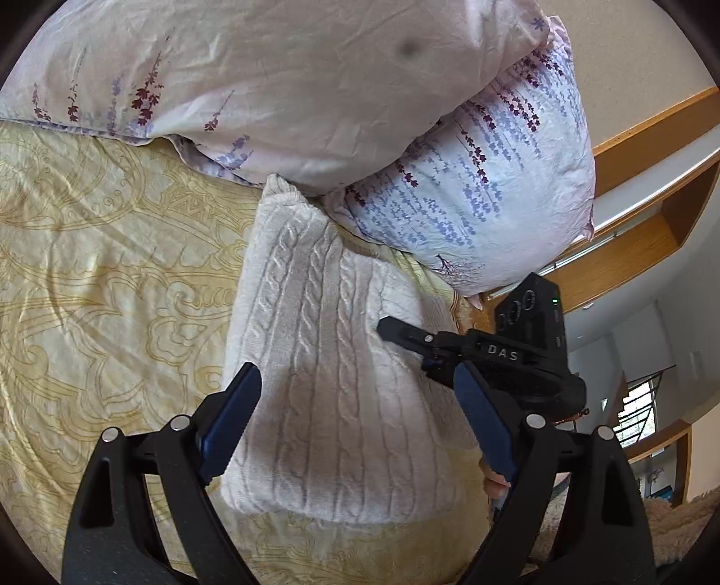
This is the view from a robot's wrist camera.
From the viewpoint of this photo, the floral pillows at (314, 90) is 0.148 m away.
Measured from the camera, point (268, 471) is 0.113 m away.
Straight-line distance, the floral pillows at (314, 90) to point (481, 370): 0.215 m.
